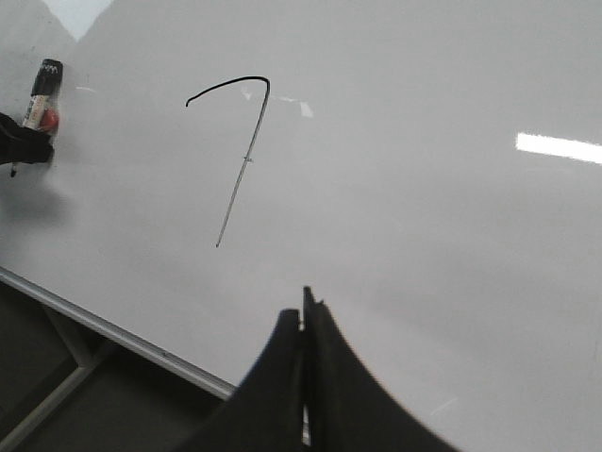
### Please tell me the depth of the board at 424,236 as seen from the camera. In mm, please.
I'd estimate 357mm.

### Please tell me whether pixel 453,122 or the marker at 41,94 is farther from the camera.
The marker at 41,94 is the farther one.

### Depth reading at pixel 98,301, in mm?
Close to 528mm.

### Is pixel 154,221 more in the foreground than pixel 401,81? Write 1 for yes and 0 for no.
0

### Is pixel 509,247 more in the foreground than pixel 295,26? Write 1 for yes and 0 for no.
1

